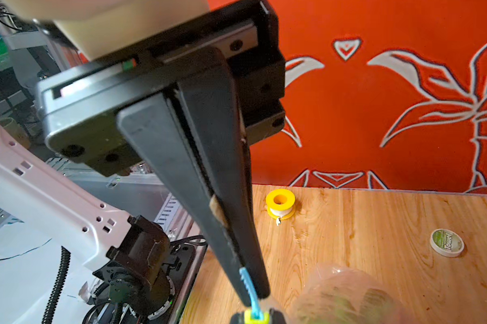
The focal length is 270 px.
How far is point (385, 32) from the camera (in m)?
0.432
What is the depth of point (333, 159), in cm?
60.0
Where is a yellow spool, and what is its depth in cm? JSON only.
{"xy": [280, 200], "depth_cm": 55.9}
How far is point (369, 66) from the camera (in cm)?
46.9
